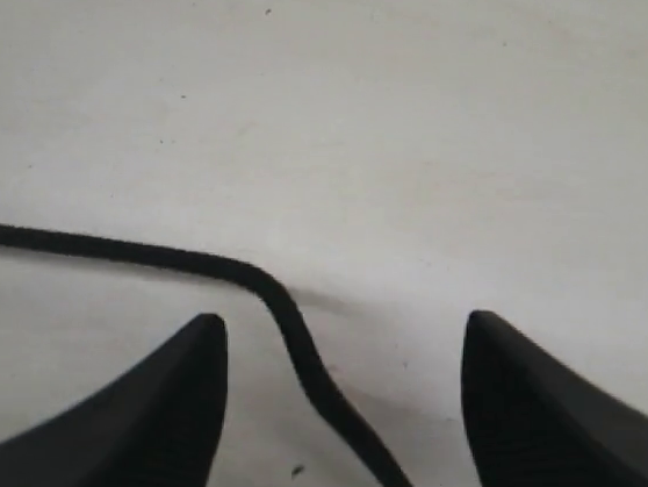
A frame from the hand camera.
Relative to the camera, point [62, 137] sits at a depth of 20.6 centimeters.
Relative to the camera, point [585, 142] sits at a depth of 21.4 centimeters.
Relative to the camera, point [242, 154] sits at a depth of 20.8 centimeters.
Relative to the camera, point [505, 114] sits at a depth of 21.4 centimeters.
